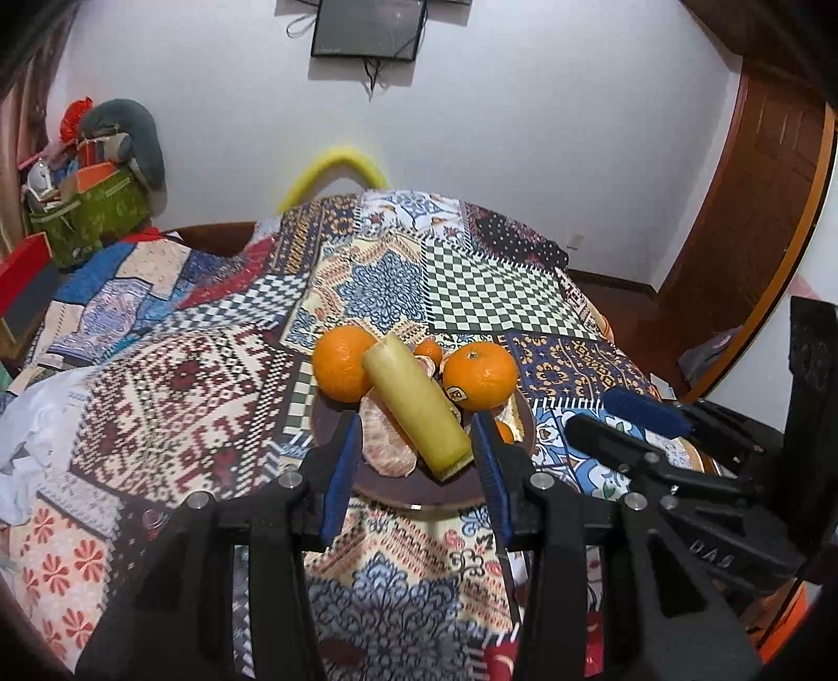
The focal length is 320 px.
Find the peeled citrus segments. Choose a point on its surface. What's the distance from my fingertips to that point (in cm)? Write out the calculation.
Where the fingertips would meet: pixel (419, 422), depth: about 13.1 cm
Peeled citrus segments: pixel (388, 443), depth: about 22.5 cm
Forward = object depth - fingertip depth = 22.5 - 13.1 = 9.4 cm
Right of the fingertips: about -2.3 cm
Down from the fingertips: about 4.2 cm
Total distance = sqrt(forward^2 + right^2 + down^2) = sqrt(9.4^2 + (-2.3)^2 + 4.2^2) = 10.5 cm
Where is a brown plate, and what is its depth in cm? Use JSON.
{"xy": [419, 495], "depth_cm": 20.4}
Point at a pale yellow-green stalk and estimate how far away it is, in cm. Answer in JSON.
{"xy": [414, 406], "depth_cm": 21.6}
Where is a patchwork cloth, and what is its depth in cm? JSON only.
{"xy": [184, 398], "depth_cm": 22.7}
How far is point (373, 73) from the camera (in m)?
0.920
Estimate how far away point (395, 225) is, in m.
0.489
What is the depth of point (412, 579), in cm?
17.2
